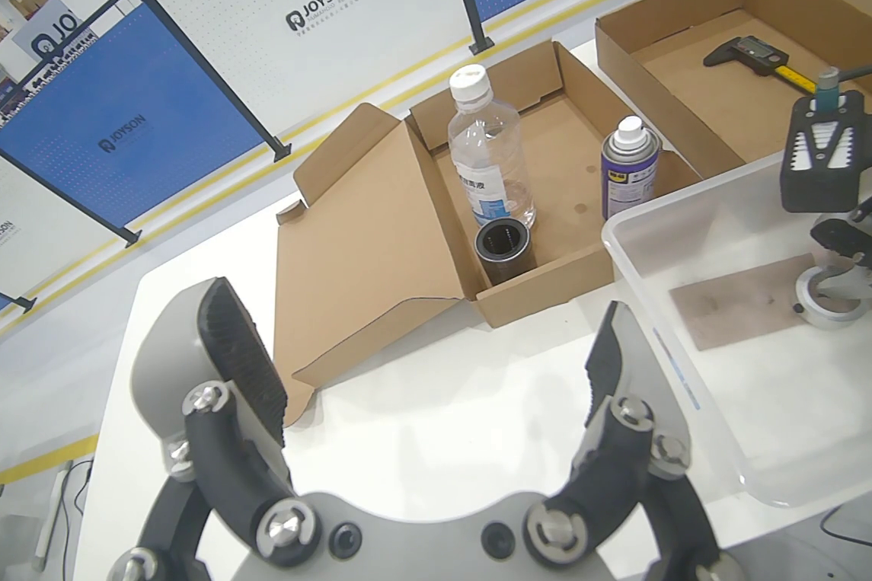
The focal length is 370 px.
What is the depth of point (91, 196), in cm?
257.4
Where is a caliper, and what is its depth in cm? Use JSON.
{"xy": [753, 53], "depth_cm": 38.5}
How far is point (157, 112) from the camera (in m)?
2.20
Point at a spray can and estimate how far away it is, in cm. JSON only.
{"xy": [630, 167], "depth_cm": 29.3}
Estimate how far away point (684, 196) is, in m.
0.26
